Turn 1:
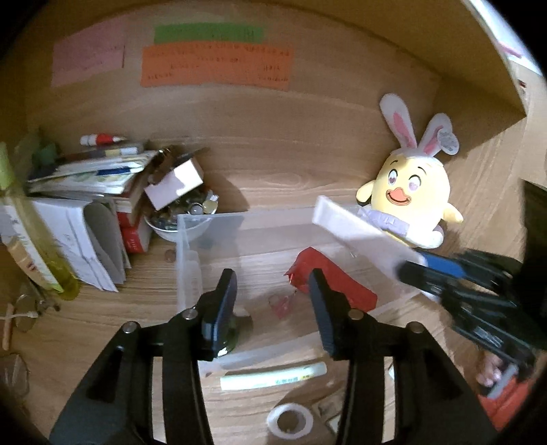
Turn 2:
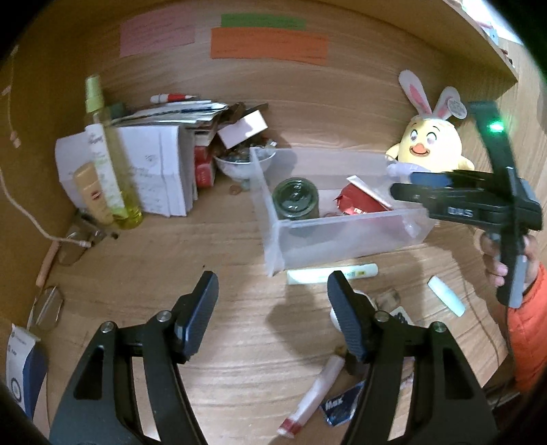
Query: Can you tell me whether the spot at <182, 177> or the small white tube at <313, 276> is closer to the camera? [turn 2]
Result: I'd say the small white tube at <313, 276>.
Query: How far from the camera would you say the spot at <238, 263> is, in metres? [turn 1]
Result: 0.279 m or so.
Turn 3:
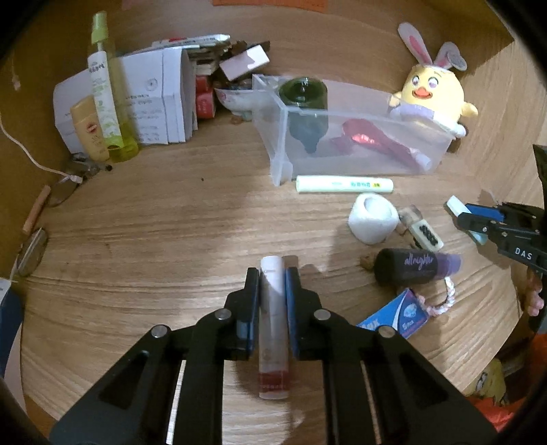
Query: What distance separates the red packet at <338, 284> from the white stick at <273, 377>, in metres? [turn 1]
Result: I'd say 0.142 m.
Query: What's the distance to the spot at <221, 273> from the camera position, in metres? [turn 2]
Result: Estimated at 0.220 m.
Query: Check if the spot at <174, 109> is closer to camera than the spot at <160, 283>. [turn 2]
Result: no
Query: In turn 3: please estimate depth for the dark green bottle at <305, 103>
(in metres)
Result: About 0.148 m.
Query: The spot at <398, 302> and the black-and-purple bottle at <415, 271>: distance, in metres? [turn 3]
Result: They're about 0.023 m apart.
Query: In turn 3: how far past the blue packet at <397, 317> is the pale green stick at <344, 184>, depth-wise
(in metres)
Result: Something like 0.087 m.
